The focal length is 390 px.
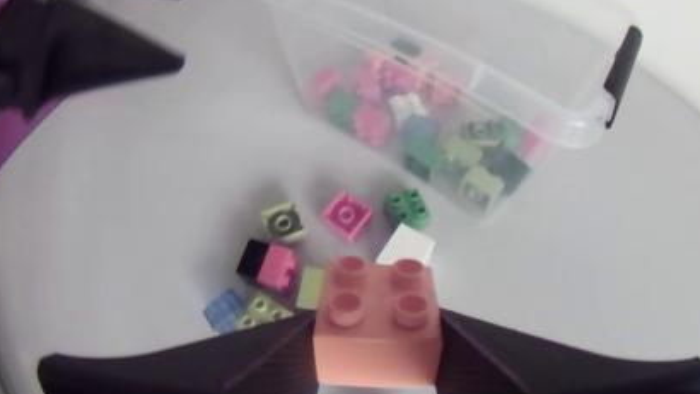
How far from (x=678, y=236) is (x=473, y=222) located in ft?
0.814

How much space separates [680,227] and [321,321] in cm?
43.4

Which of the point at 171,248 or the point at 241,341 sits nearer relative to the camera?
the point at 241,341

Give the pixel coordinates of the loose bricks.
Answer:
[308,292]

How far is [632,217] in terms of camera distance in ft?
1.073

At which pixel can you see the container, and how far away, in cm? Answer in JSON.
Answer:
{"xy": [525, 46], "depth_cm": 32.8}

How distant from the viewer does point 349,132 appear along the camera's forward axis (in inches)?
15.27

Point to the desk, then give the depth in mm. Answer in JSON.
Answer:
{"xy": [671, 321], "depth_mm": 267}

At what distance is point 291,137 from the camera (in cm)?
40.0

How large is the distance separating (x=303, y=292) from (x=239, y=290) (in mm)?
70

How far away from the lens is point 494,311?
0.967 ft

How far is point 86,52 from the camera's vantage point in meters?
0.133

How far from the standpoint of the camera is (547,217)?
334 millimetres

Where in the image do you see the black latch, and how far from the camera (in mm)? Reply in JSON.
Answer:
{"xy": [624, 60], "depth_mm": 189}

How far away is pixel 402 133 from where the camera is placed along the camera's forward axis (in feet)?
1.037

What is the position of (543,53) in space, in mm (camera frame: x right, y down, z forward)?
(180, -139, 318)

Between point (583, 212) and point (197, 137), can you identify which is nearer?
point (583, 212)

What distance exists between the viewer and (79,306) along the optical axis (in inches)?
12.47

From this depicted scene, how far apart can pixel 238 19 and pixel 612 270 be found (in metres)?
0.581

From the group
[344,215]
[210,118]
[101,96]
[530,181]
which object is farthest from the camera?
[101,96]

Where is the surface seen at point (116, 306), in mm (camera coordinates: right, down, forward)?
(-227, 101, 316)
